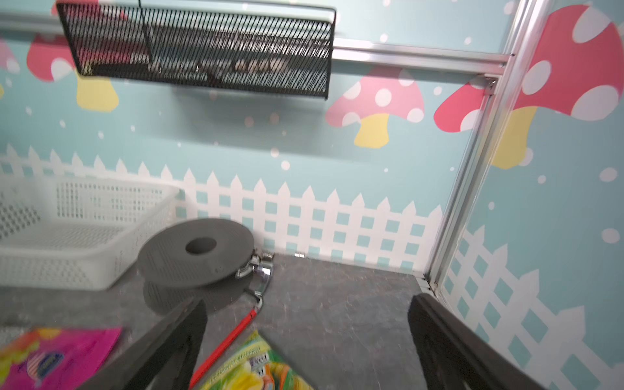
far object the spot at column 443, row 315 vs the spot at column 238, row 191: The spot at column 238, row 191.
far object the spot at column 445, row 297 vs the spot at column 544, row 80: The spot at column 445, row 297.
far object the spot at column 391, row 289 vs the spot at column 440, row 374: The spot at column 391, row 289.
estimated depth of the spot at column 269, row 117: 0.491 metres.
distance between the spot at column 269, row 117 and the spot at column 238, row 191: 0.193 metres.
